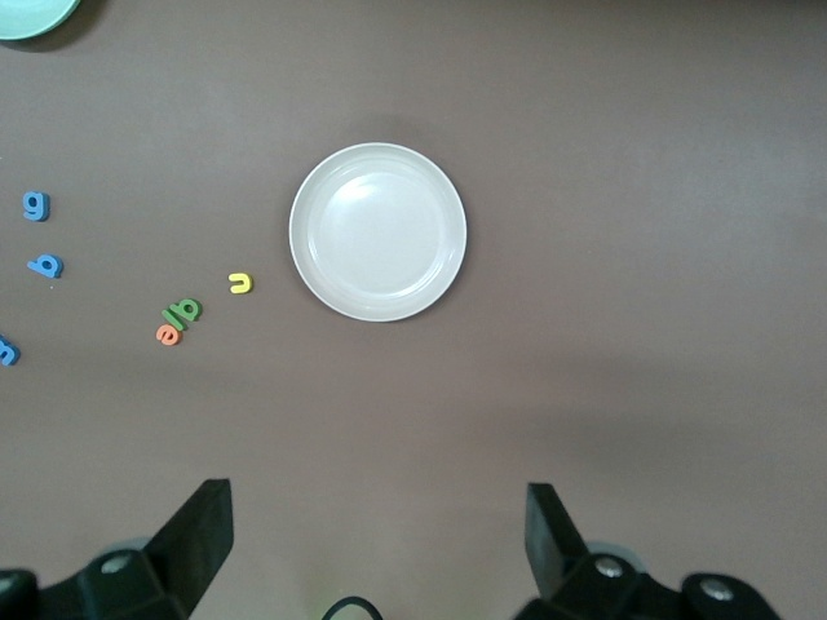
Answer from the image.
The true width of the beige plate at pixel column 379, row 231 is 20.0cm.
